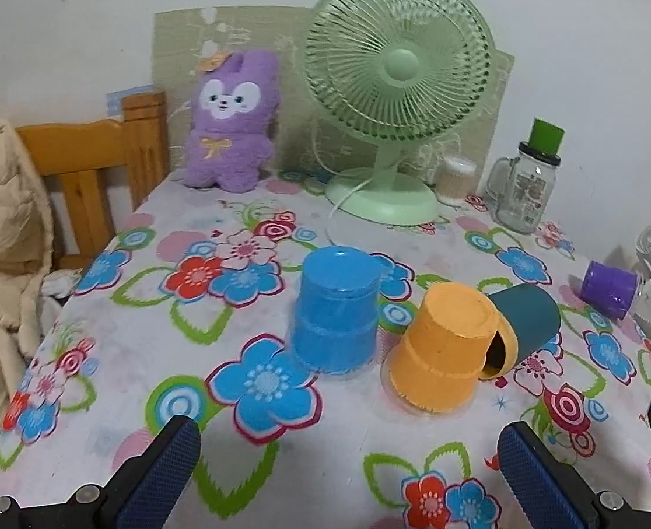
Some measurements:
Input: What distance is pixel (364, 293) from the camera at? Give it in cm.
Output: 22.9 cm
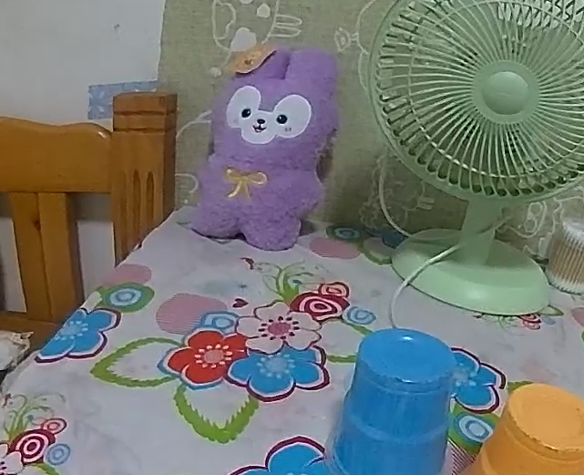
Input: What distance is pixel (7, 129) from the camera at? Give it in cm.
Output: 67.2 cm
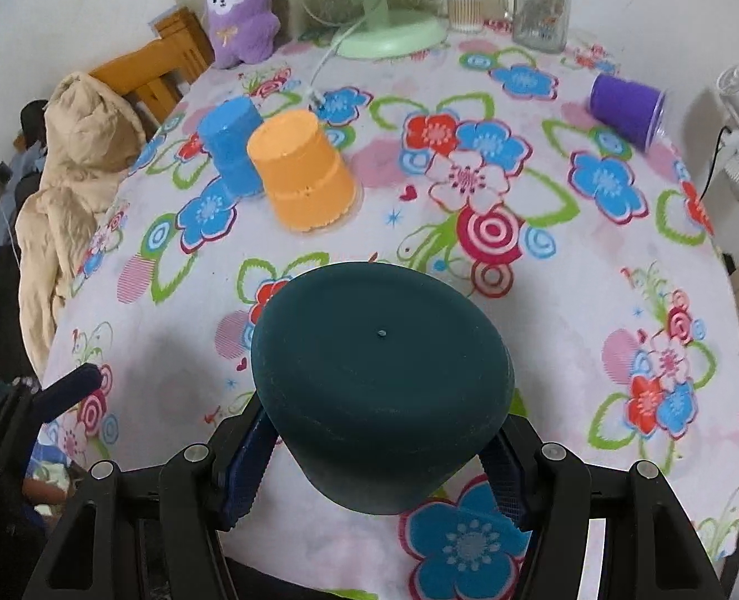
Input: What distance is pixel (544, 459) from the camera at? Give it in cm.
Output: 6.9 cm
